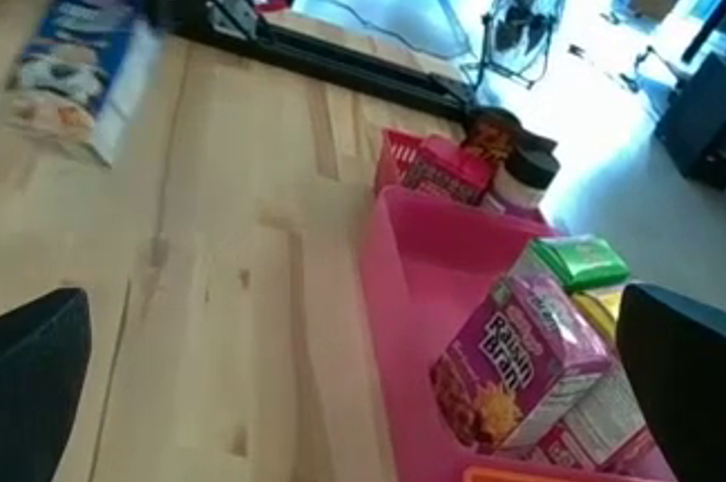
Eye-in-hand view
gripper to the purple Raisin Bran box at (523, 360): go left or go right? right
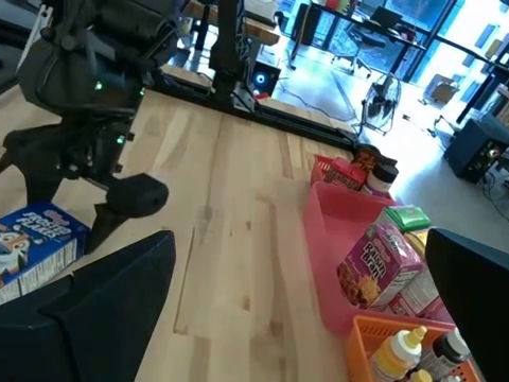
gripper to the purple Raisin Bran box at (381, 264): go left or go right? right
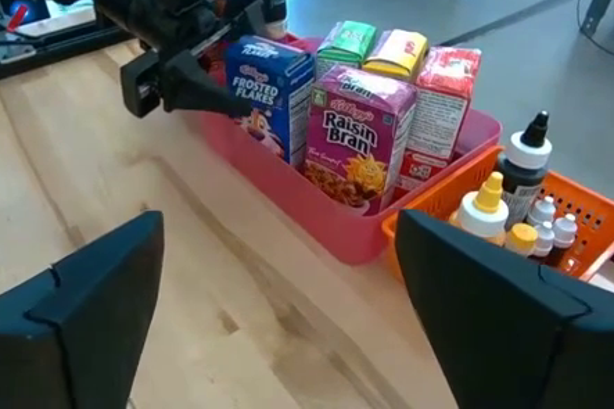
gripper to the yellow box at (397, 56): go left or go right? right
